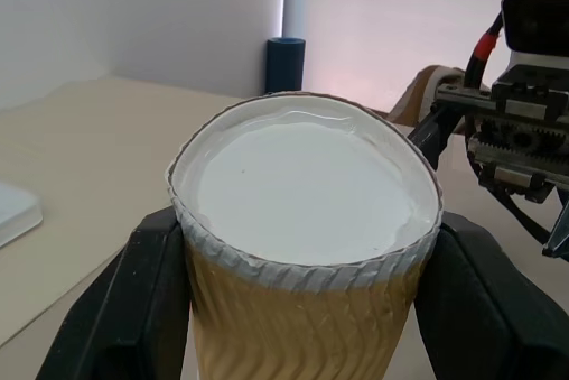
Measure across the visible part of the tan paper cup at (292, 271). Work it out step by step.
Actual span ≈ 4.4 cm
Edge pixels: (193, 287), (430, 250)
Span in the image = √((430 - 193)² + (287 - 250)²) = 240 px
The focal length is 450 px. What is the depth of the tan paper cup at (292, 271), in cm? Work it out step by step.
Distance from the camera = focal length × actual span / span in the image = 450 × 4.4 / 240 = 8.3 cm
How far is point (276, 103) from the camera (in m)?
0.109
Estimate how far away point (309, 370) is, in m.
0.081
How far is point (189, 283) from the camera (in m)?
0.088
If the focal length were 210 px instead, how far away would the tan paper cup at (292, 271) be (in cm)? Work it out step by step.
Distance from the camera = focal length × actual span / span in the image = 210 × 4.4 / 240 = 3.9 cm
